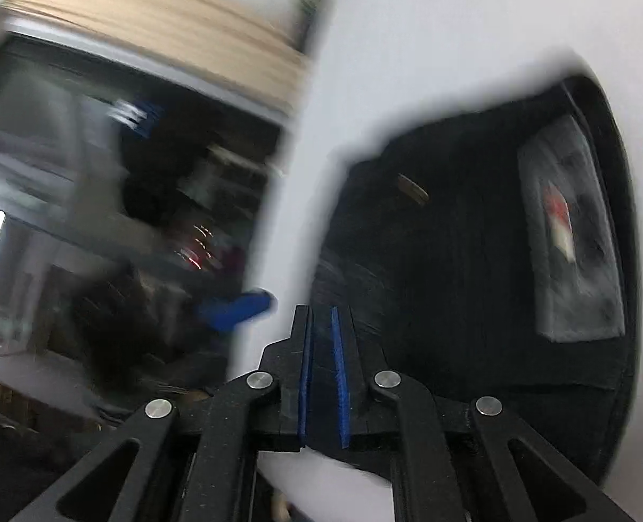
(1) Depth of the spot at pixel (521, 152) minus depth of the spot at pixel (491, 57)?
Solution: -1.1 in.
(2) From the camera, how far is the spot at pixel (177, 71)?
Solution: 64.8 in.
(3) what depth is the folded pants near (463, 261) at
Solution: 6.6 in.
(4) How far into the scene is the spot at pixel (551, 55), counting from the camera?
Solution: 5.0 in.
